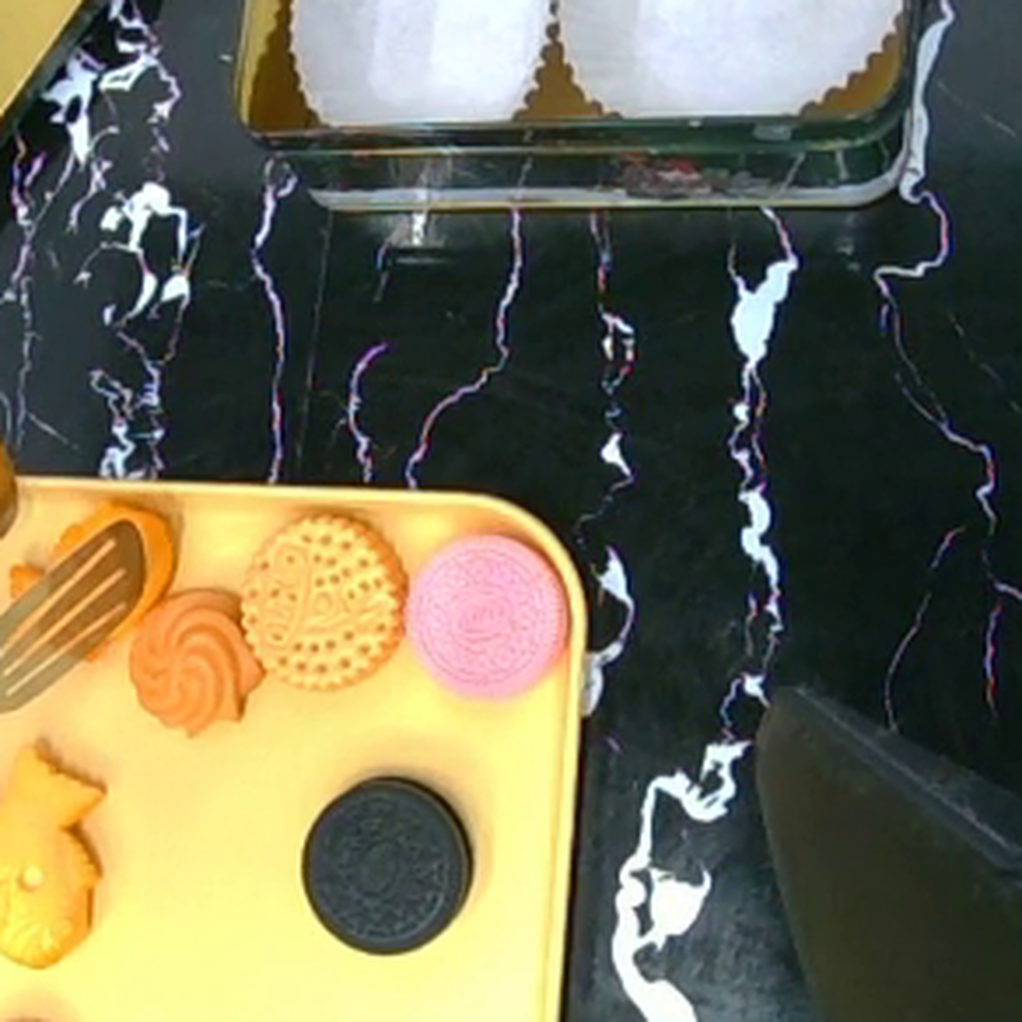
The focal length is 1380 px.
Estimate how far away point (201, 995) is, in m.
0.392
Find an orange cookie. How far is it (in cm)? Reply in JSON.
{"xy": [323, 589], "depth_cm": 38.1}
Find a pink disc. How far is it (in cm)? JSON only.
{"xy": [488, 614], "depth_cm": 36.7}
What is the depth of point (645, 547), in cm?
36.6
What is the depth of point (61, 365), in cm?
43.4
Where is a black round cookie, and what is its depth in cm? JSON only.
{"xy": [386, 845], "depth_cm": 36.5}
